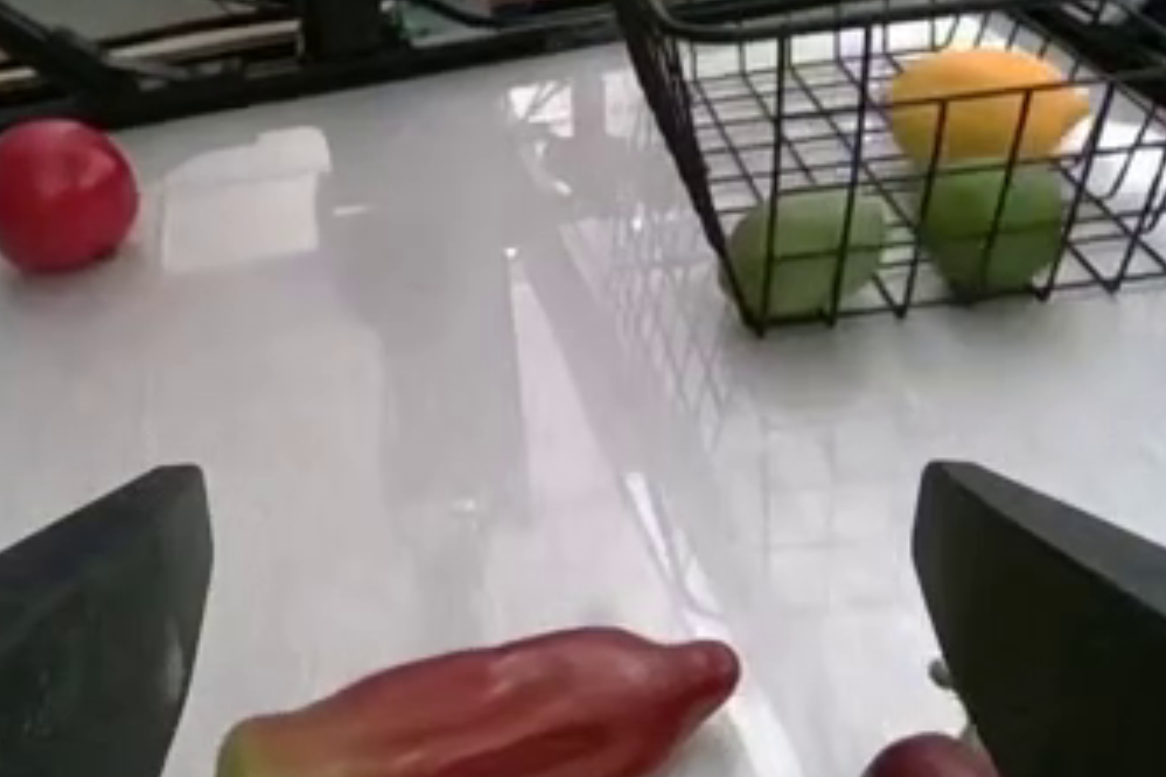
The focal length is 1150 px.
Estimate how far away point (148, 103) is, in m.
0.672
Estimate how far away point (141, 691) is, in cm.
9.0
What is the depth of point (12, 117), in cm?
65.8
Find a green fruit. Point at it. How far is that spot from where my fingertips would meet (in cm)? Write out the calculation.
Where the fingertips would meet: pixel (566, 522), depth ≈ 10.9 cm
Green fruit: pixel (814, 211), depth ≈ 39.2 cm
Forward = object depth - fingertip depth = 39.2 - 10.9 = 28.3 cm
Right of the fingertips ≈ 11.3 cm
Down from the fingertips ≈ -5.9 cm
Total distance = √(forward² + right² + down²) = √(28.3² + 11.3² + (-5.9)²) = 31.0 cm
